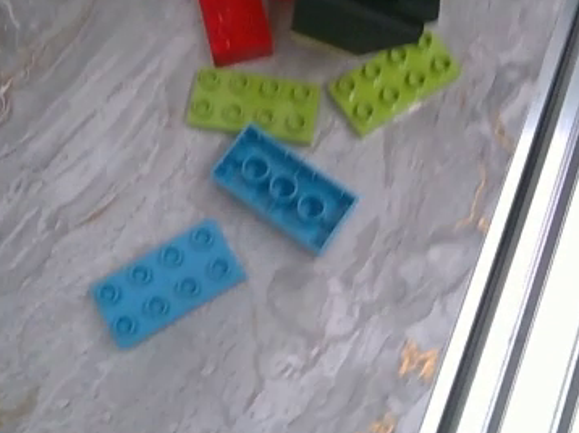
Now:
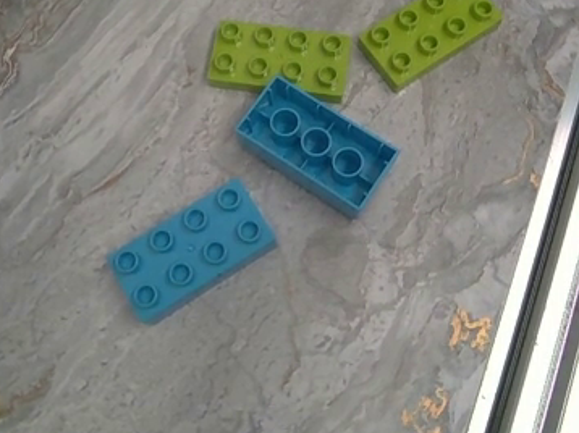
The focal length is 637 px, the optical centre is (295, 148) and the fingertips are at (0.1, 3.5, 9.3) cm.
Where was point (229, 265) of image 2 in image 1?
[201, 297]
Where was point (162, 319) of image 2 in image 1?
[139, 344]
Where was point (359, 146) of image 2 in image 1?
[323, 192]
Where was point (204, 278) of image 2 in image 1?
[178, 310]
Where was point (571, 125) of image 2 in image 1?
[521, 173]
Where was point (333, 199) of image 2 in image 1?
[298, 239]
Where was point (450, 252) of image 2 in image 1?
[403, 289]
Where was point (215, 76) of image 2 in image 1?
[194, 119]
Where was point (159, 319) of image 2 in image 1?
[136, 345]
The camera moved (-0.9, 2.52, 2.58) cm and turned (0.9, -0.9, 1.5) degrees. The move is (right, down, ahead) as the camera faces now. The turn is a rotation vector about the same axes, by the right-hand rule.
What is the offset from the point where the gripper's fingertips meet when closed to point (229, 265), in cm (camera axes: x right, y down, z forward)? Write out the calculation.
Same point in image 1: (201, 297)
Lens distortion: small
Corrected for the turn = (201, 297) rotated by (-0.9, 0.9, -1.5) degrees = (215, 310)
Shift in y = 310 - 265 = 45 px
Pixels from centre = 310 - 148 = 162 px
Depth = (focal length · move down - pixels from centre · move ahead) / shift = (637 · 2.52 - 162 · 2.58) / 45 = (1605.24 - 417.96) / 45 = 1187.28 / 45 = 26.4 cm
Right of the camera = (x - centre x) · depth / focal length = (229 - 295) · 26.4 / 637 = -2.7 cm
Down from the camera = (y - centre y) · depth / focal length = (265 - 148) · 26.4 / 637 = 4.8 cm
Offset = (right, down, depth) - fingertips = (-2.7, 4.8, 26.4) - (0.1, 3.5, 9.3) = (-2.8, 1.3, 17.1) cm
Would closing now pinch that exact spot? no
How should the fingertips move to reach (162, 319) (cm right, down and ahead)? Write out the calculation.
Same point in image 1: (139, 344)
Lens distortion: small
Corrected for the turn = (139, 344) rotated by (-0.9, 0.9, -1.5) degrees = (154, 358)
Shift in y = 358 - 319 = 39 px
Pixels from centre = 358 - 148 = 210 px
Depth = (focal length · move down - pixels from centre · move ahead) / shift = (637 · 2.52 - 210 · 2.58) / 39 = (1605.24 - 541.8) / 39 = 1063.44 / 39 = 27.3 cm
Right of the camera = (x - centre x) · depth / focal length = (162 - 295) · 27.3 / 637 = -5.7 cm
Down from the camera = (y - centre y) · depth / focal length = (319 - 148) · 27.3 / 637 = 7.3 cm
Offset = (right, down, depth) - fingertips = (-5.7, 7.3, 27.3) - (0.1, 3.5, 9.3) = (-5.8, 3.8, 18.0) cm
Would closing now pinch that exact spot? no
